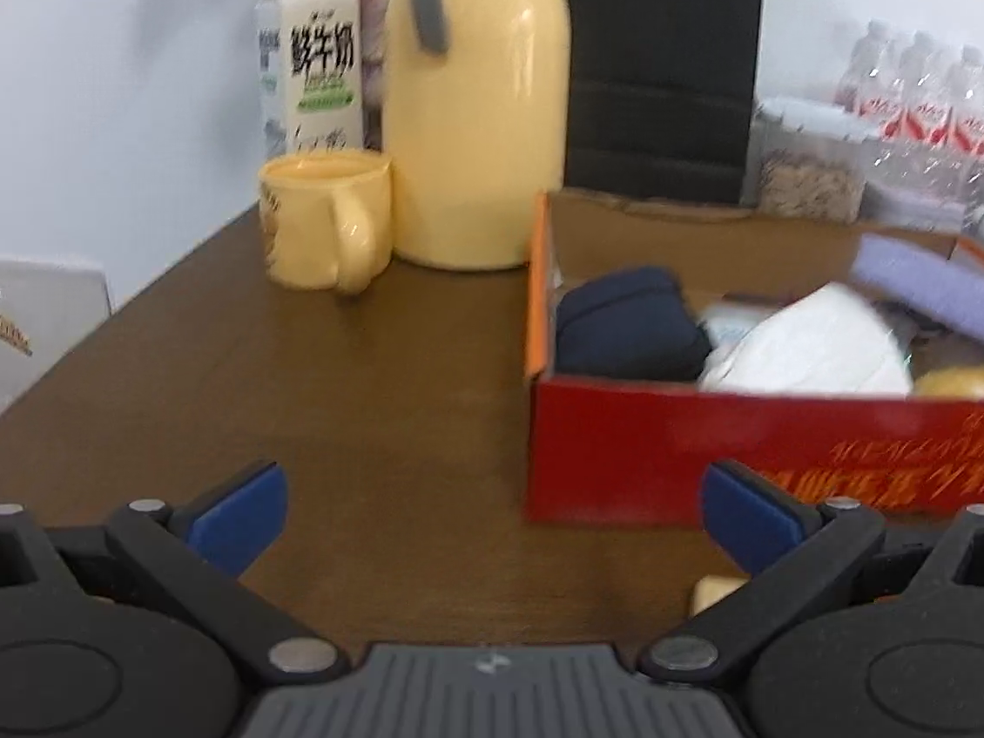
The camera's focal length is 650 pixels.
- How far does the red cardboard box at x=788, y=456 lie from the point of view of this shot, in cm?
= 22.3
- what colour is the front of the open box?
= the front of the box is red.
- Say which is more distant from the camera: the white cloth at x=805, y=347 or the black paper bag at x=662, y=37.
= black paper bag
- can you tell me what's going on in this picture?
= a gripper with its jaws open is over a brown tabletop that has an open box of assorted items, a mug, a big jug-like container and some food and drink packaging at the back.
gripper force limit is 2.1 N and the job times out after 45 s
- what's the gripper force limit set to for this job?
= the gripper force limit is 2.1 N.
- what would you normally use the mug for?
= drinking hot or cold drinks
